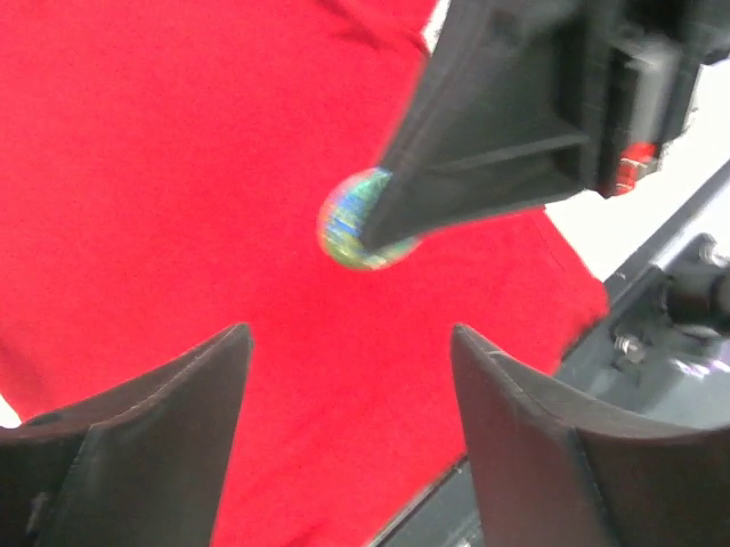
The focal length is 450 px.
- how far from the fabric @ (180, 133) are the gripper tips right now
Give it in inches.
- 12.5 inches
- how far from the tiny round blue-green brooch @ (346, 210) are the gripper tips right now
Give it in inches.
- 1.7 inches
